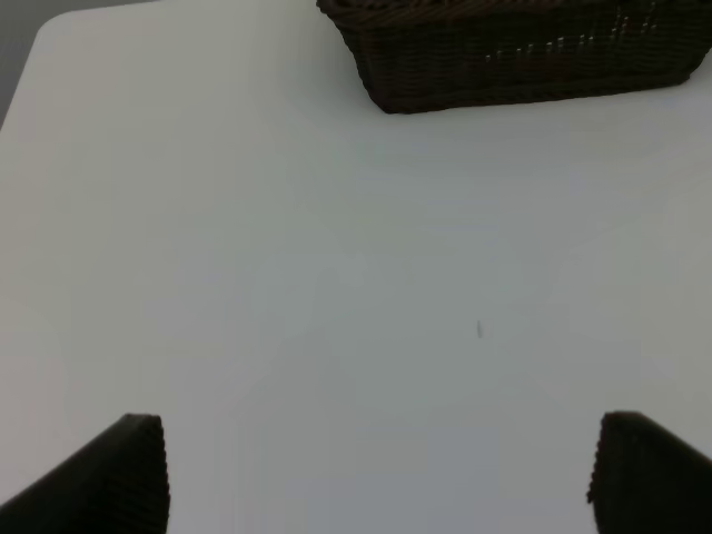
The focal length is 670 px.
three-part gripper move to the dark basket seen at (523, 57)	Right 10.7 centimeters, up 2.9 centimeters and forward 37.5 centimeters.
